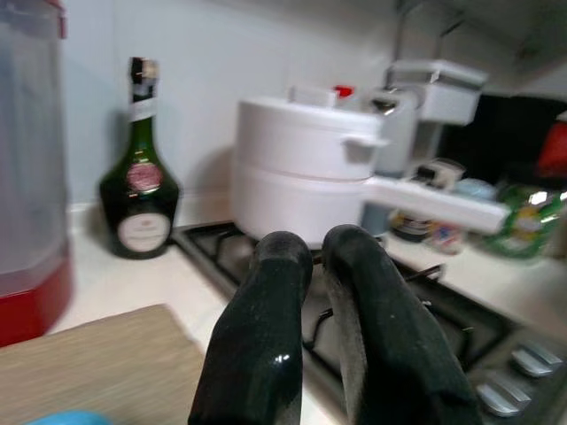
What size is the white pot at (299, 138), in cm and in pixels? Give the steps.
Physical size ≈ 17.9 cm
Opposite edges: (239, 129), (378, 152)
Size in pixels = √((378 − 239)² + (152 − 129)²) = 141 px
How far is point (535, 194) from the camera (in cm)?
61.5
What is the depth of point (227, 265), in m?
0.471
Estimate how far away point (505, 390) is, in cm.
29.1
